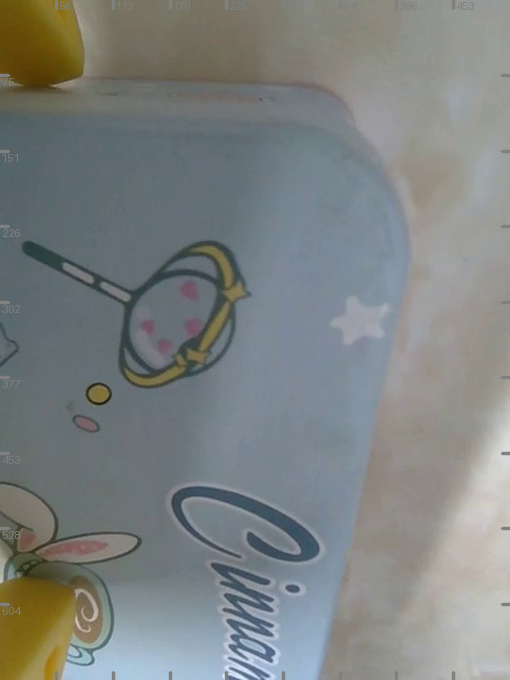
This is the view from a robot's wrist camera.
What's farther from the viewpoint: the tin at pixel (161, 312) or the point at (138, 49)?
the point at (138, 49)
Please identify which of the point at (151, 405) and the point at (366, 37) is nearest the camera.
the point at (151, 405)
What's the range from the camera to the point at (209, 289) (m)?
0.068 m
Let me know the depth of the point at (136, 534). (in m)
0.089 m
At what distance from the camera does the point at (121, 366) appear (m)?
0.074 m
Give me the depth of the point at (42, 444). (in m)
0.082 m
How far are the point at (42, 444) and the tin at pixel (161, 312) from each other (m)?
0.033 m
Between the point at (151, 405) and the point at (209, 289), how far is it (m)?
0.022 m
